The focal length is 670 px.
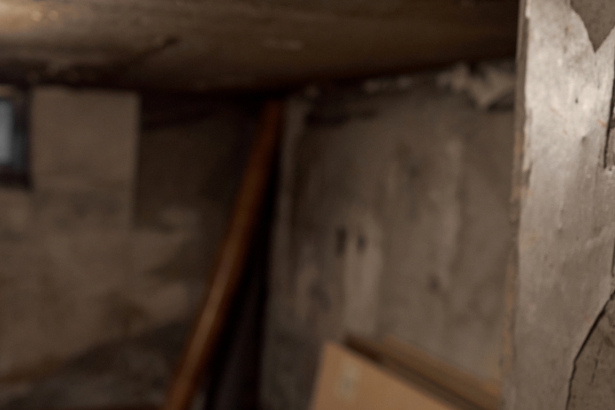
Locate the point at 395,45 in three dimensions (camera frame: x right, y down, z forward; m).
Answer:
(0.28, -0.52, 2.23)

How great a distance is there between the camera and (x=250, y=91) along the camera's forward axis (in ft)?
12.4

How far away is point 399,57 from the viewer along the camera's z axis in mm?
2487

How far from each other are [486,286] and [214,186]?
214cm

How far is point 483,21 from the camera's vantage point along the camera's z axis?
6.04 ft

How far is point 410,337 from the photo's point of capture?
294 cm

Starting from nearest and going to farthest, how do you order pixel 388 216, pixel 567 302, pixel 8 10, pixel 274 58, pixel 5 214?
pixel 567 302 < pixel 8 10 < pixel 274 58 < pixel 388 216 < pixel 5 214

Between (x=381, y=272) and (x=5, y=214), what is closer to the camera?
(x=381, y=272)

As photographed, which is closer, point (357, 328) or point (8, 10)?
point (8, 10)

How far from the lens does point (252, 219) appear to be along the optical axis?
3.90 meters

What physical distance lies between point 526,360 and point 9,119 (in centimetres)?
342

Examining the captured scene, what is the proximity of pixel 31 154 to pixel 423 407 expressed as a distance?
2592 millimetres

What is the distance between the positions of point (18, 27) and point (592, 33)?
68.8 inches

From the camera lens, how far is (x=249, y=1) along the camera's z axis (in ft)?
5.49

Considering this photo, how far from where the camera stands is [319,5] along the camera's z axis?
66.5 inches

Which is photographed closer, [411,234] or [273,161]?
[411,234]

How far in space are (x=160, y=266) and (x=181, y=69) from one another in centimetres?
156

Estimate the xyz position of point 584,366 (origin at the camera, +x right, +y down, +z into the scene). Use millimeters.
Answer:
(410, 240, 1023)

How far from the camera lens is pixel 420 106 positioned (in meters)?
2.90

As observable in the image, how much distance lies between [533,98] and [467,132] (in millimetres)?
1513

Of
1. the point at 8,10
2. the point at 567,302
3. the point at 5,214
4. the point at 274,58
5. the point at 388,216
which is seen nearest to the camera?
the point at 567,302

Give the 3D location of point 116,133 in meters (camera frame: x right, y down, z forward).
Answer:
(-1.13, -0.42, 3.92)

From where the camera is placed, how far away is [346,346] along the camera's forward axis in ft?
11.1
